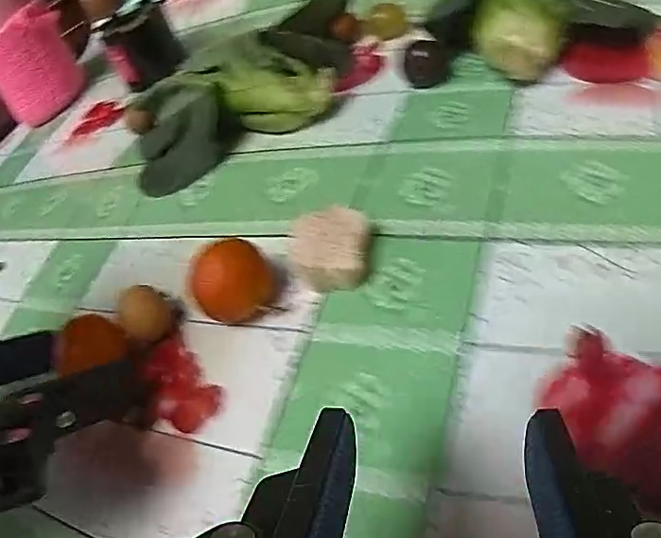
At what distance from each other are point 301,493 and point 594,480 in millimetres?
49

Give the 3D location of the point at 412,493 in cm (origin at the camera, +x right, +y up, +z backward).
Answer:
(2.2, -6.4, -15.6)

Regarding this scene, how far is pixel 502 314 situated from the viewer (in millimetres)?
185

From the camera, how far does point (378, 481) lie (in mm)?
162

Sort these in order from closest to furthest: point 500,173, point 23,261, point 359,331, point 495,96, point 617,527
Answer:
point 617,527, point 359,331, point 500,173, point 495,96, point 23,261

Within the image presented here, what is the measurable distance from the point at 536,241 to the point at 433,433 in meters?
0.081

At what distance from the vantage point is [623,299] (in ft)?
0.562

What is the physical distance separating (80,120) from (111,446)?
0.336 meters

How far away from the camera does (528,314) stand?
18.1 cm

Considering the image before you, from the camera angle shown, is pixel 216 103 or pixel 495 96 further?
pixel 216 103

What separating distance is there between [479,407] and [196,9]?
487 millimetres

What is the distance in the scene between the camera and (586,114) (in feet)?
0.778

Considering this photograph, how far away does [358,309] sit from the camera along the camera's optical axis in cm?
20.8

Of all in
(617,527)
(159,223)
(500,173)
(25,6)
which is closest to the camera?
(617,527)

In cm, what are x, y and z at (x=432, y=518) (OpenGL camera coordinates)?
(2.6, -6.9, -14.9)

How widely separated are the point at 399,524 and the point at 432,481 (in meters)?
0.016

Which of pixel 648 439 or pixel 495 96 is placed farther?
pixel 495 96

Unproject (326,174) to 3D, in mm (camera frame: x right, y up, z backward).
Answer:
(-2, 43, -269)

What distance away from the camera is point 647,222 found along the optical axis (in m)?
0.187

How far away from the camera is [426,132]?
266 mm

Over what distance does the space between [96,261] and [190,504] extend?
0.524 ft

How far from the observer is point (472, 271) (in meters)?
0.201
